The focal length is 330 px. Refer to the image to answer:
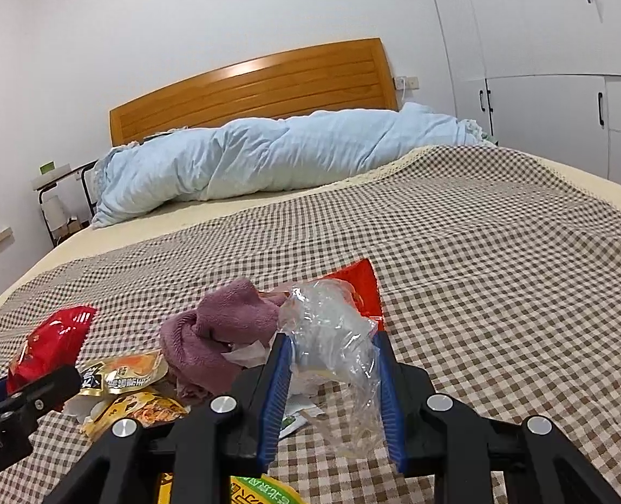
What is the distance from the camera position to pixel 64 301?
0.552 meters

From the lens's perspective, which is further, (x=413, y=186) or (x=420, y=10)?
(x=420, y=10)

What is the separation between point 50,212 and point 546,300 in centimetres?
226.4

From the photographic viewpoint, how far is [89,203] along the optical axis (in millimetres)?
1596

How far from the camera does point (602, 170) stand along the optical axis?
0.852 meters

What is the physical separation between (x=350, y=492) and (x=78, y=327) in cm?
18.8

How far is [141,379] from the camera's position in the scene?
0.250 meters

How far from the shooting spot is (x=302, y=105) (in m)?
1.827

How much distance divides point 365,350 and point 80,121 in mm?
2492

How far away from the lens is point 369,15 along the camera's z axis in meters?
1.686

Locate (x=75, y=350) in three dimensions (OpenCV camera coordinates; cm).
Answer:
(-14.0, 5.7, 15.5)

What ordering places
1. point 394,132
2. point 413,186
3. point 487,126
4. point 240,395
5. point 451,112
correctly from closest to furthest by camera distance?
1. point 240,395
2. point 413,186
3. point 394,132
4. point 487,126
5. point 451,112

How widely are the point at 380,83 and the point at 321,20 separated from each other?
0.556 metres

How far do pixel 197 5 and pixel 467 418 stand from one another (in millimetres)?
2349

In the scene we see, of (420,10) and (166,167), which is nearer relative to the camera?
(166,167)

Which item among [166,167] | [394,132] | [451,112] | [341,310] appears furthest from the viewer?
[451,112]

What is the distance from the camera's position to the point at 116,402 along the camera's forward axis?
0.759 ft

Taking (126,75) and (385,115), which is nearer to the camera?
(385,115)

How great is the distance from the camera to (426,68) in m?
1.825

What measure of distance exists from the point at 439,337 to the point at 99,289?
614 millimetres

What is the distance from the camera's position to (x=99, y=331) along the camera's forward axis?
1.357 ft

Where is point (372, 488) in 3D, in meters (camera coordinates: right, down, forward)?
(0.034, 0.140, 0.159)

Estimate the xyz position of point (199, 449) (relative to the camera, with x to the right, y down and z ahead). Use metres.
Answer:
(-0.025, 0.044, 0.062)
